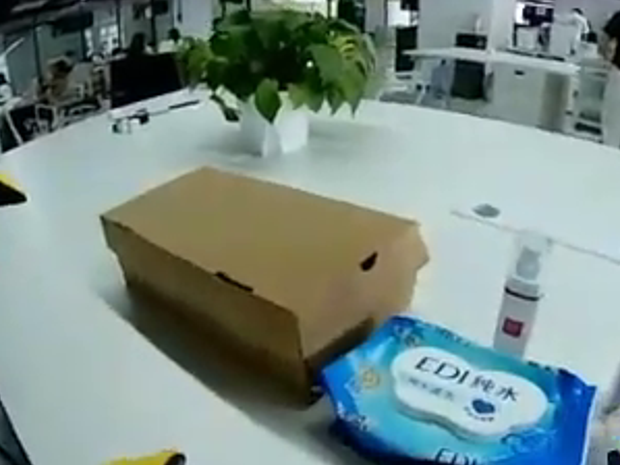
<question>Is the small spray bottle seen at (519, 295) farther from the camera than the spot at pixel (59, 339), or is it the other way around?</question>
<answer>The spot at pixel (59, 339)</answer>
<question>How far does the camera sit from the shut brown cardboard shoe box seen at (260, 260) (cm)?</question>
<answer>33 cm</answer>
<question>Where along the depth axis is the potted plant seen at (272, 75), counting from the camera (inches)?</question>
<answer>30 in</answer>
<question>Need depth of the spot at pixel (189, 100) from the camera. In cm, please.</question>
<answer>162 cm</answer>
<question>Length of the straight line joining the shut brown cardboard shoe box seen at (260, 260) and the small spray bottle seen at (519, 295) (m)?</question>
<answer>0.19 m</answer>
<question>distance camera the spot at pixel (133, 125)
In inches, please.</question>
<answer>48 in</answer>
